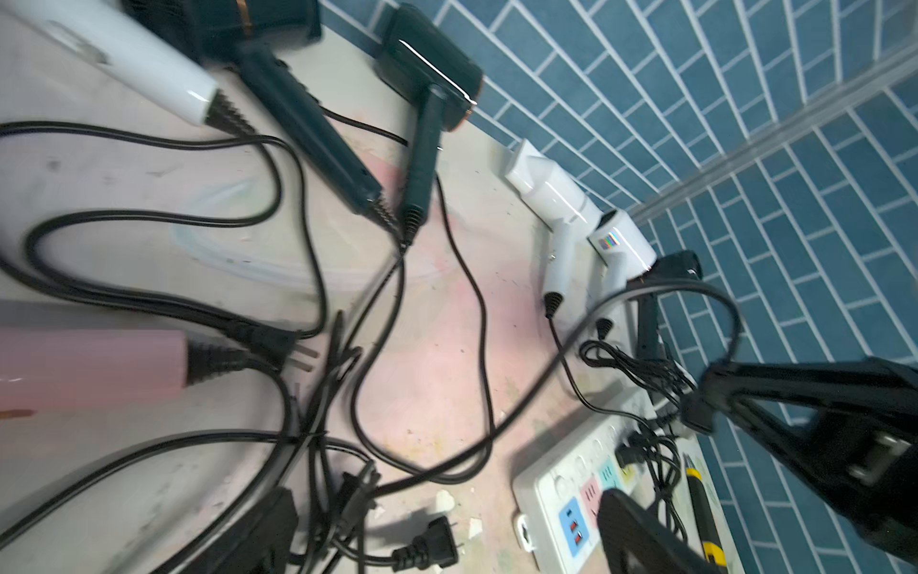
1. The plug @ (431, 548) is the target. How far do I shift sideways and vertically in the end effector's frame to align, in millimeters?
The in-plane displacement from the gripper axis to the plug @ (431, 548) amounts to 11 millimeters left and 136 millimeters down.
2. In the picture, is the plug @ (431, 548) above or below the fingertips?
In the picture, the plug @ (431, 548) is below the fingertips.
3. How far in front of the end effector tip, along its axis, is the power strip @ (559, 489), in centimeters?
The fingertips would draw level with the power strip @ (559, 489) after a forward move of 12.3 centimeters.
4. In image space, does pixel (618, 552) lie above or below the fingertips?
In the 2D image, pixel (618, 552) is below the fingertips.
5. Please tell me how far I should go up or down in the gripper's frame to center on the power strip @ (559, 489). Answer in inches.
The gripper's vertical error to the power strip @ (559, 489), expressed in its own frame, is 6.8 inches down.
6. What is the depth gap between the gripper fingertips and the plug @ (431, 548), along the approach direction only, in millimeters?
The gripper's remaining advance to be level with the plug @ (431, 548) is 58 millimeters.
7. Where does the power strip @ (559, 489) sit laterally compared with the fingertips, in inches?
The TCP must translate sideways to align with the power strip @ (559, 489), by 3.9 inches right.
